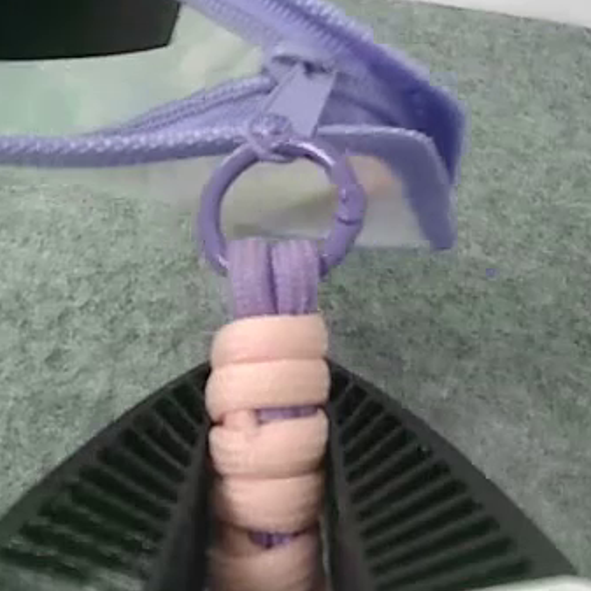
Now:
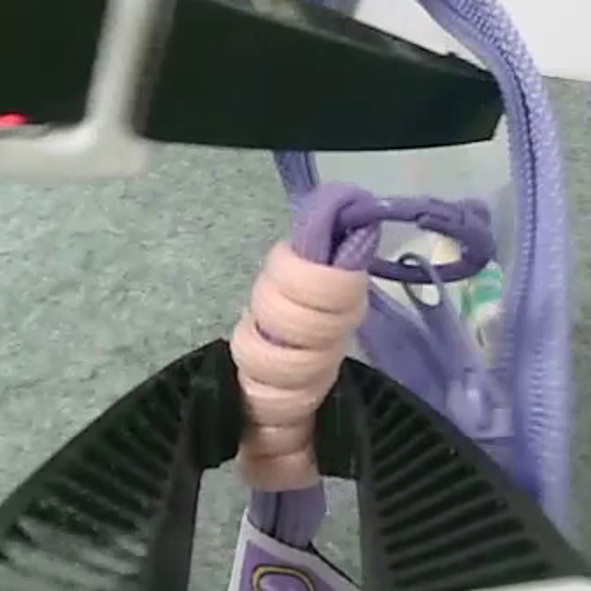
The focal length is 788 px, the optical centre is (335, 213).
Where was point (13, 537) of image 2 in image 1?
on the gripper
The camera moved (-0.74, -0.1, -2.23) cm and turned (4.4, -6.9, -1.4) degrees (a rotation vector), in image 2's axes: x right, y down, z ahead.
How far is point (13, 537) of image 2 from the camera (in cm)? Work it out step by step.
Match in image 1: it moves with the camera, so can't triangulate
Depth by eye: about 7.9 cm
